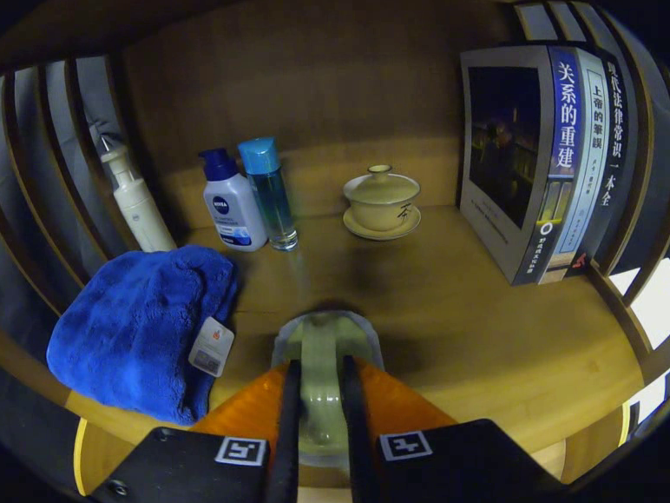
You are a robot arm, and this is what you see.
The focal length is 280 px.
- Pushed sideways the long way to the frame's border, which border does the pump bottle at <134, 198> hit, right or left?
= right
- To move the blue-capped bottle at <270, 192> onto the spot of the pump bottle at <134, 198> by the shortest path, which way does it go in the image, left or right?
= left
